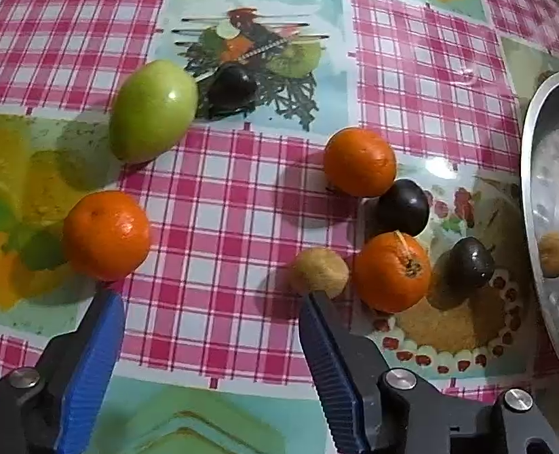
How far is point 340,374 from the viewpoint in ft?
0.287

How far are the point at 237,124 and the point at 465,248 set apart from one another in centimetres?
13.7

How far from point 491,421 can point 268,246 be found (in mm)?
141

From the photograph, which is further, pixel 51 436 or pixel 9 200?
pixel 9 200

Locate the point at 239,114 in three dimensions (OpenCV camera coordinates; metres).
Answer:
(-0.021, -0.060, 0.217)

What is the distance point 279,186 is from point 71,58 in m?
0.145

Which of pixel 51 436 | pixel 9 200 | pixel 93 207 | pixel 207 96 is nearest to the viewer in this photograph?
pixel 51 436

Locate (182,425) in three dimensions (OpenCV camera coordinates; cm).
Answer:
(-4.0, 9.2, 17.2)

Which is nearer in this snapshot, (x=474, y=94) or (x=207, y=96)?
(x=207, y=96)

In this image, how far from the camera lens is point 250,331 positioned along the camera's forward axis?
18.9 centimetres

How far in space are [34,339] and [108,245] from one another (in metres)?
0.067

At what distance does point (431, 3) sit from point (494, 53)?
0.201ft

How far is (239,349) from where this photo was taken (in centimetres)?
18.6

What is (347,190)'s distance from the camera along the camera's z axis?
19.5cm

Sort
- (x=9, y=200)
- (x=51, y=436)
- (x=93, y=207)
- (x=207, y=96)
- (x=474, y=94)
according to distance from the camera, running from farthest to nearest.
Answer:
(x=474, y=94) > (x=207, y=96) > (x=9, y=200) > (x=93, y=207) > (x=51, y=436)

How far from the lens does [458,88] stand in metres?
0.246

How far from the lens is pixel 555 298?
8.68 inches

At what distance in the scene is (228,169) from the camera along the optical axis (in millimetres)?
208

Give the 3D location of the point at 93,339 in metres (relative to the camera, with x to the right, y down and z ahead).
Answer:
(-0.042, 0.027, 0.087)

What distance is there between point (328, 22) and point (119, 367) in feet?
0.766

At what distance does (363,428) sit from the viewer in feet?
0.239

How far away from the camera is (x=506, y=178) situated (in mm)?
236

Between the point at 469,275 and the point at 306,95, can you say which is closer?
the point at 469,275
